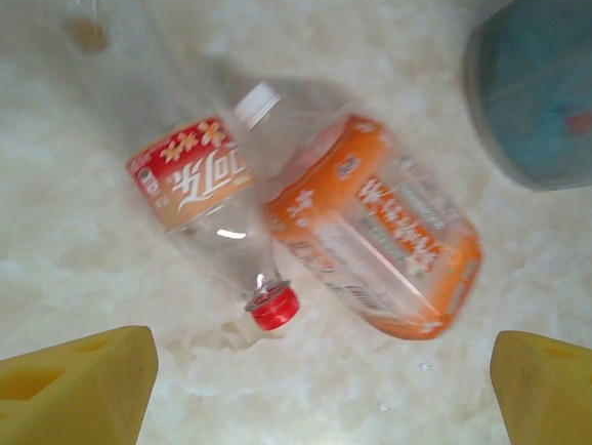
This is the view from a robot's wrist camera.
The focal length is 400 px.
Sweeping a vertical line from the image's left edge toward its right, would it reach the red cap at (277, 309) before the bottle at (187, 165)?
[1] no
[2] yes
Answer: 1
Moving the bottle at (187, 165) away from the photo's centre by pushing: which side is the pusher on, left or right?
[1] right
[2] left
Answer: 1
